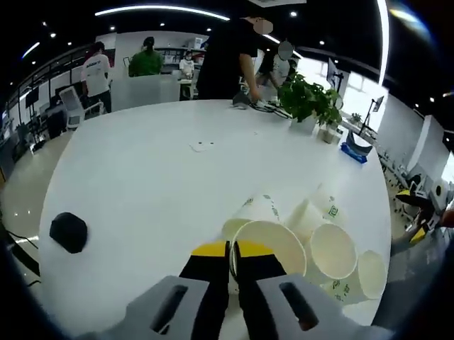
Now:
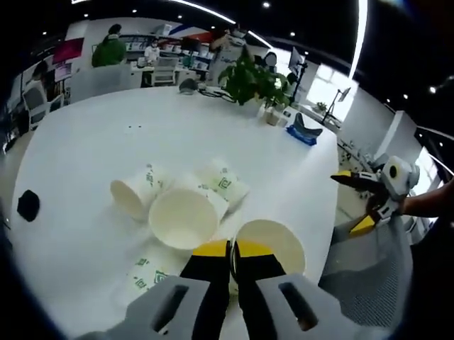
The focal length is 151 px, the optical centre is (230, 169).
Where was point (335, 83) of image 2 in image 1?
[366, 91]
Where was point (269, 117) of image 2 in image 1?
[325, 135]
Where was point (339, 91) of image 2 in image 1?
[373, 100]
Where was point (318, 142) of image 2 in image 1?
[368, 159]
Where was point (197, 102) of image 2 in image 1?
[252, 117]
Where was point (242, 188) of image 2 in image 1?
[345, 214]
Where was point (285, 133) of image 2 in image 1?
[340, 151]
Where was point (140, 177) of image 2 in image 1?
[267, 211]
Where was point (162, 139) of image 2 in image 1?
[242, 159]
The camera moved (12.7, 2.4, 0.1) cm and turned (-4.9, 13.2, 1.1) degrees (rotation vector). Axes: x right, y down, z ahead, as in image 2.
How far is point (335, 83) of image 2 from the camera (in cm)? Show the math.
Same point in image 1: (366, 91)
Lens distortion: too large to triangulate
Depth by eye ≈ 365.5 cm
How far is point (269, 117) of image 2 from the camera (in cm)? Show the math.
Same point in image 1: (325, 135)
Lens distortion: too large to triangulate
Depth by eye ≈ 74.2 cm
